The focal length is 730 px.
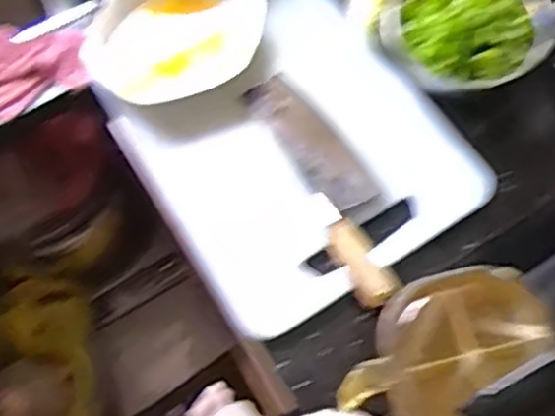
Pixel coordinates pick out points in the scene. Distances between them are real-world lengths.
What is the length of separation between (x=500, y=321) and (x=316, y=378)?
0.615ft

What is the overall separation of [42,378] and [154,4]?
72.0 cm

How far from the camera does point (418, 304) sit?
63.5 centimetres

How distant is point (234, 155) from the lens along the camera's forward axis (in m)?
0.819

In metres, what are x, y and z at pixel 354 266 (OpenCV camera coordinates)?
(0.079, 0.058, 0.748)

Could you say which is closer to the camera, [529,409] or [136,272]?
[529,409]

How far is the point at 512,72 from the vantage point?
76.5cm

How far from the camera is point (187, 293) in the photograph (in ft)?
5.196

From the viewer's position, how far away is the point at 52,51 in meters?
0.890

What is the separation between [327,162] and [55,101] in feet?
1.128

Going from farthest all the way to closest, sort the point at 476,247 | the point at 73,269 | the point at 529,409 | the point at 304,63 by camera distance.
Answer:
the point at 73,269 > the point at 304,63 > the point at 476,247 > the point at 529,409

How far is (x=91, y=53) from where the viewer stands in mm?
889

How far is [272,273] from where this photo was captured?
30.03 inches

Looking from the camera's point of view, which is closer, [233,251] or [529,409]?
[529,409]

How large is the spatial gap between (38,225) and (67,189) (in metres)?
0.074

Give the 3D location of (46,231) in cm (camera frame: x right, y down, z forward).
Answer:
(-36.7, 3.5, 121.2)

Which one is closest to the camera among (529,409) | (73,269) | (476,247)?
(529,409)

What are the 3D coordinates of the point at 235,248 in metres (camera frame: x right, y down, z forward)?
(-0.043, 0.041, 0.783)

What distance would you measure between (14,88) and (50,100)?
4.5 cm

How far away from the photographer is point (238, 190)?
80.2 centimetres

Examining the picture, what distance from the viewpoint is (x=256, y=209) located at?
0.791 metres

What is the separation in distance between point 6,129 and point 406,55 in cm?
47.6

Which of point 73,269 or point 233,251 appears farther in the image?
point 73,269
